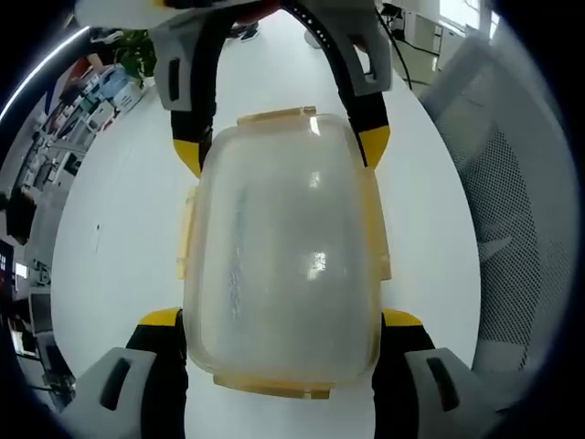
Operator: What's the length of the vector from point (218, 105) to point (287, 89), in cm?
Robot: 12.4 cm
Operator: I'd like to know the distance between point (188, 69) and point (130, 218). In cm, please.
Robot: 26.7 cm
Operator: Say which is nearer to the lens: point (188, 69) or point (218, 105).
Robot: Point (188, 69)
Operator: distance camera point (287, 89)
In cm, please.
Robot: 25.8 cm
Operator: What is the depth value of point (392, 94), in cm?
Robot: 22.0 cm
Operator: What is the depth value of point (432, 119), in cm?
Robot: 21.1 cm
Operator: does point (130, 218) sit closer to the lens than point (391, 242) does
Robot: No
